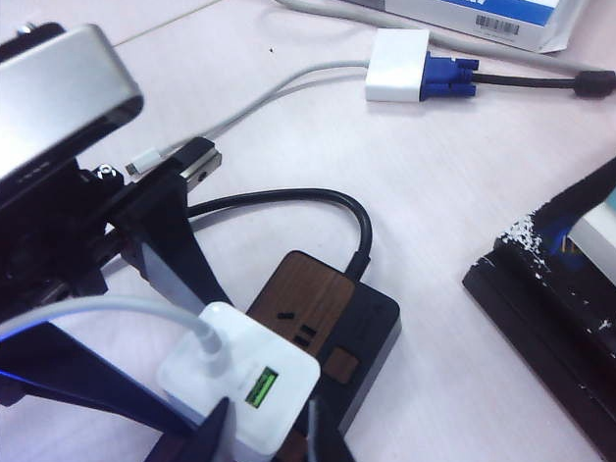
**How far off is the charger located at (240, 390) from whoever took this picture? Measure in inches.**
6.1 inches

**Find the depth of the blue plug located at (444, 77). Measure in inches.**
12.3 inches

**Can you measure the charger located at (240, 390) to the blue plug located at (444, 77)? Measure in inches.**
10.1 inches

